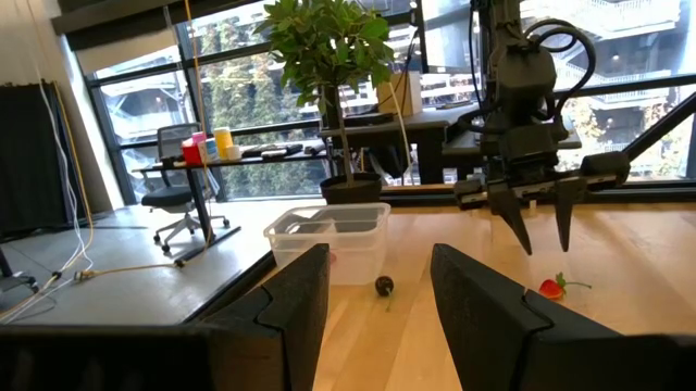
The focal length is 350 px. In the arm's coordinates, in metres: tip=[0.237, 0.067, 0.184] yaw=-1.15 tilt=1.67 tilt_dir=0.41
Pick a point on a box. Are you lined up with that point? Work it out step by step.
Box: pixel (356, 253)
Going straight down, the gripper lands: below the image
Gap right in the image ≈ -0.023 m
Gap up in the image ≈ 0.336 m
Image right, in the arm's axes = (cos(yaw), sin(yaw)) = (cos(-1.15), sin(-1.15)) = (0.408, -0.913)
Image up, in the arm's axes = (-sin(yaw), cos(yaw)) = (0.913, 0.408)
Move = gap right · image right + gap up · image up = -0.023 · (0.408, -0.913) + 0.336 · (0.913, 0.408) = (0.297, 0.158) m
New position = tip + move = (0.237, 0.067) + (0.297, 0.158) = (0.534, 0.225) m
Distance to move = √(0.297² + 0.158²) = 0.336 m
Lined up (within 0.02 m)? 0.336 ≥ 0.02, so no
